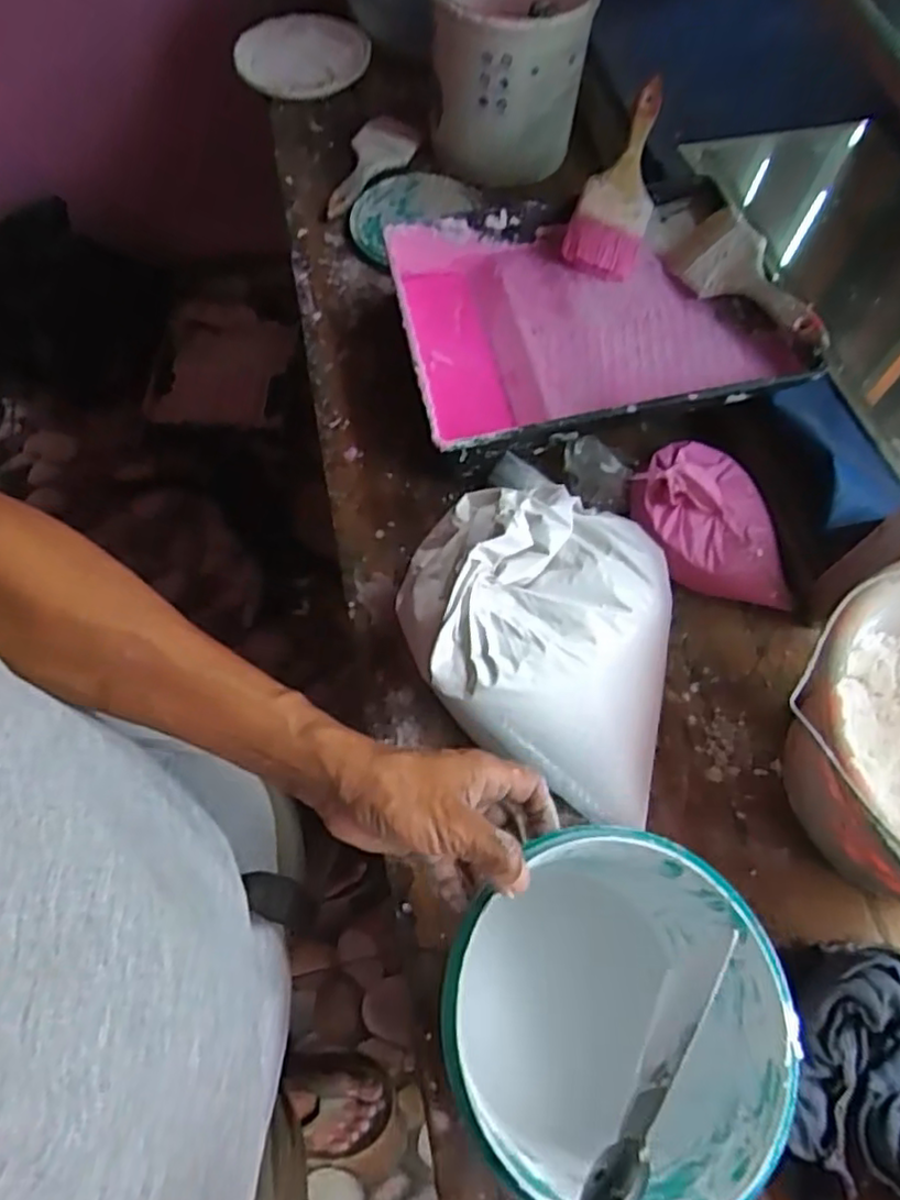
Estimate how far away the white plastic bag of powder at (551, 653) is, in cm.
55.7
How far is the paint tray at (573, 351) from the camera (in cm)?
72.2
